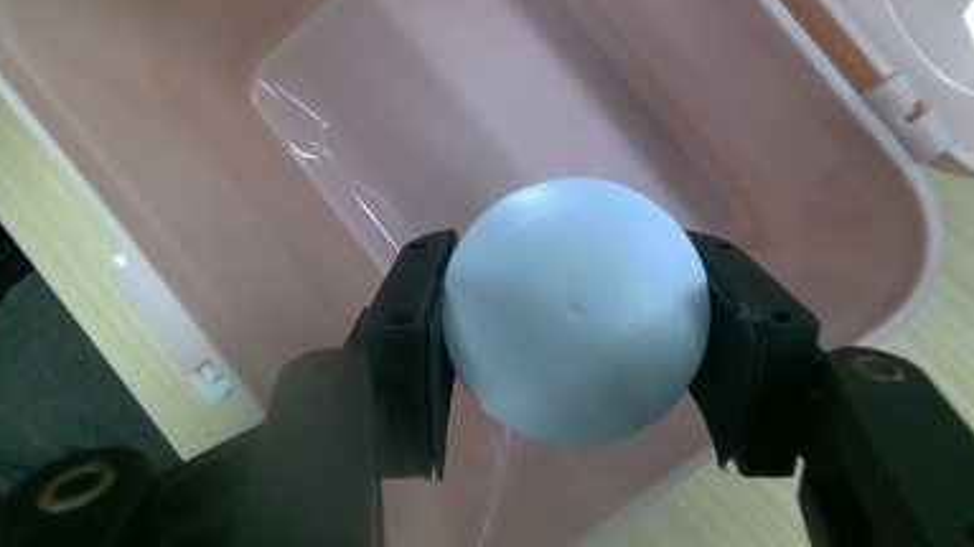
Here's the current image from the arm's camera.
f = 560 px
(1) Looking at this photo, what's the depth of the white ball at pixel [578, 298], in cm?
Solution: about 8.3 centimetres
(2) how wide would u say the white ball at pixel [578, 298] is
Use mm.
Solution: about 41 millimetres
